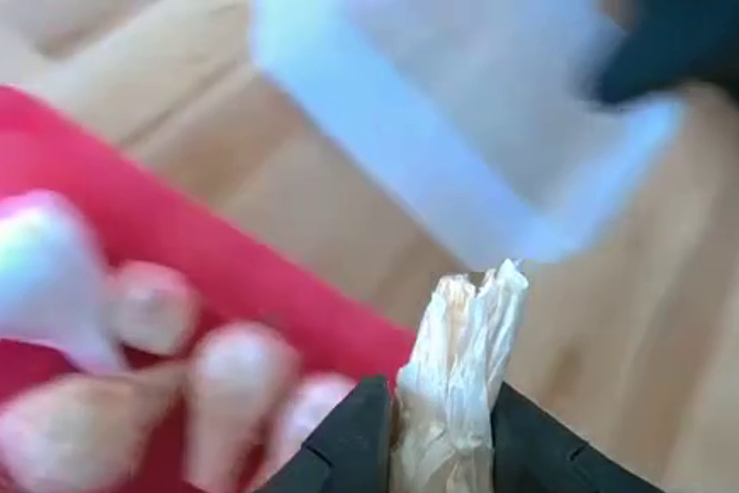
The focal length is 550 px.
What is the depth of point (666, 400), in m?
0.310
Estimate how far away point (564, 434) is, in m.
0.078
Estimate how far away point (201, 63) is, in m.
0.262
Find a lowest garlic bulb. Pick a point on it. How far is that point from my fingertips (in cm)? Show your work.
Where the fingertips would meet: pixel (430, 407), depth ≈ 11.0 cm
Lowest garlic bulb: pixel (63, 434), depth ≈ 16.7 cm
Ahead = object depth − fingertip depth = 16.7 − 11.0 = 5.7 cm
Right of the fingertips ≈ -10.7 cm
Down from the fingertips ≈ 1.9 cm
Straight-line distance = √(ahead² + right² + down²) = √(5.7² + (-10.7)² + 1.9²) = 12.3 cm
